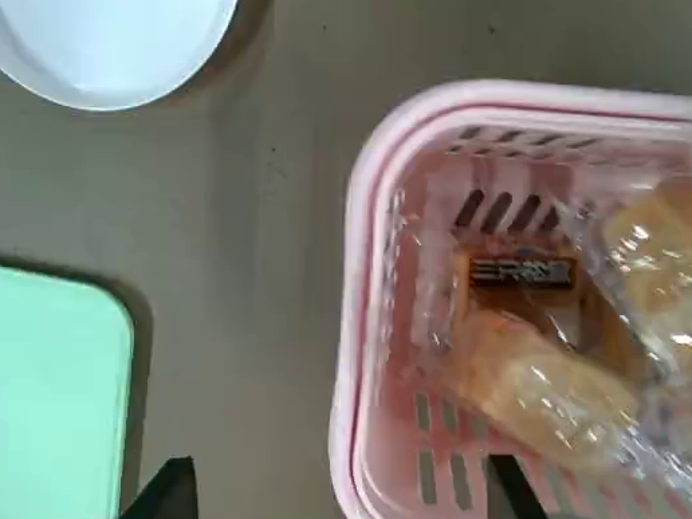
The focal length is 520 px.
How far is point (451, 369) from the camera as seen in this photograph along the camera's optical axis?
279mm

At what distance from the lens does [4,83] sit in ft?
1.166

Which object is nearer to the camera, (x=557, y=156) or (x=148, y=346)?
(x=557, y=156)

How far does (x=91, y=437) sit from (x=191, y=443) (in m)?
0.074

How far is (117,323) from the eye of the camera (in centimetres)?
37.2

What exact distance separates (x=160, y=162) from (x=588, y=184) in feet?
0.921

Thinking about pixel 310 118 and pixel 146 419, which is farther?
pixel 146 419

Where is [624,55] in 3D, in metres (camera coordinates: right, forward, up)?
(0.171, 0.313, 0.125)

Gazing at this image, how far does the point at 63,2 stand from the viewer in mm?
339

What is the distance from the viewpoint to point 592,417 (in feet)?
0.753

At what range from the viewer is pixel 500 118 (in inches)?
7.37

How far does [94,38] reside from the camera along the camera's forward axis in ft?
1.118

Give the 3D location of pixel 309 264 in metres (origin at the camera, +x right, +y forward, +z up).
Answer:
(-0.025, 0.356, -0.004)

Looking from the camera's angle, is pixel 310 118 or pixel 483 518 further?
pixel 310 118

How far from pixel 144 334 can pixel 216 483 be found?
12.5cm

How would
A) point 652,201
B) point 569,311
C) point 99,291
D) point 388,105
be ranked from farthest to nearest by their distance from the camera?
1. point 99,291
2. point 388,105
3. point 569,311
4. point 652,201

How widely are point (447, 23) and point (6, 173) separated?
309mm

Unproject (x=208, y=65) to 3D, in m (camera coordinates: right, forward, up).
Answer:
(-0.087, 0.340, 0.124)

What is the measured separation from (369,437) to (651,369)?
0.437 feet

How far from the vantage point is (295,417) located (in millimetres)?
376

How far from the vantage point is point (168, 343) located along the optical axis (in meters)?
0.375

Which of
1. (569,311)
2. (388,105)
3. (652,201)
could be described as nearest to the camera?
(652,201)

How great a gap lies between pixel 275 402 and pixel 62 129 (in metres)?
0.235
